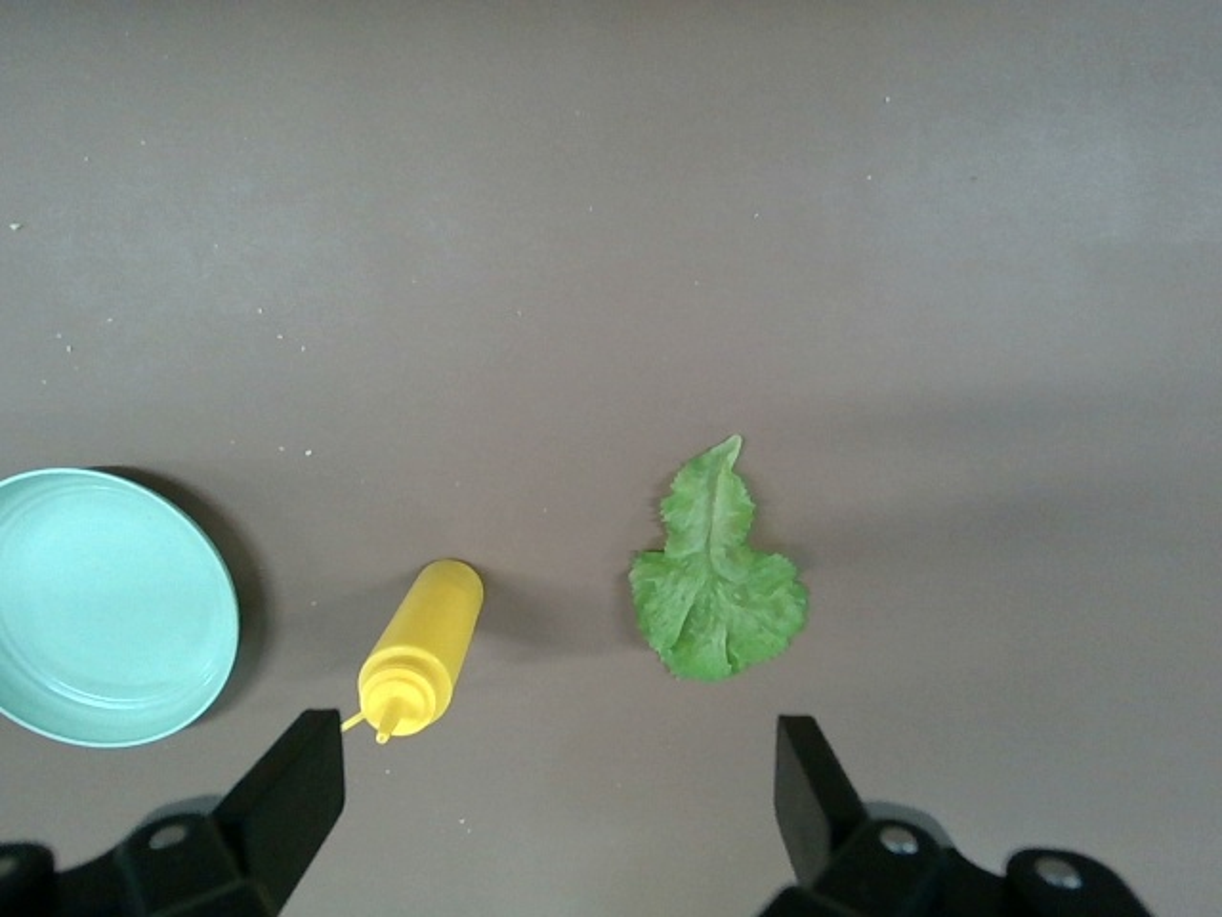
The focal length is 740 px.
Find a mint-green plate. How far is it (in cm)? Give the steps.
Pixel: (117, 591)
Edges: (119, 478), (119, 746)
Span in pixels = 746 - 478 = 268 px
Actual span: about 18.8 cm
Distance = focal length * actual span / span in pixels = 740 * 18.8 / 268 = 51.9 cm
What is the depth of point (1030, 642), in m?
0.52
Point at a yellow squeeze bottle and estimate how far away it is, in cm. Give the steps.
Pixel: (409, 673)
Edges: (381, 639), (461, 665)
Span in pixels = sqrt((461 - 381)^2 + (665 - 639)^2) = 84 px
Actual span: about 4.4 cm
Distance = focal length * actual span / span in pixels = 740 * 4.4 / 84 = 38.8 cm
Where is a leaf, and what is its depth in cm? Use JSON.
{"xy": [718, 602], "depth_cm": 49.9}
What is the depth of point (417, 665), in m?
0.37
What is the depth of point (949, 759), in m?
0.54
